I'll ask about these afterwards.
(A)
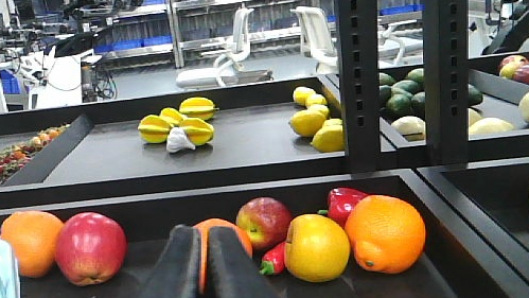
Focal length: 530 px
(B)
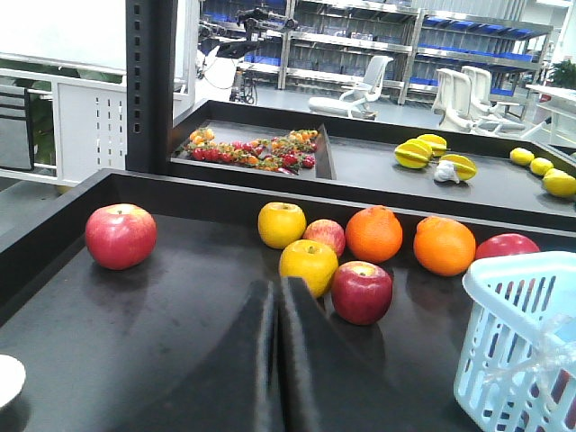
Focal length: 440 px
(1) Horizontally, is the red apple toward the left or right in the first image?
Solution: left
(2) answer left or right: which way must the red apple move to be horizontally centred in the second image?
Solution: right
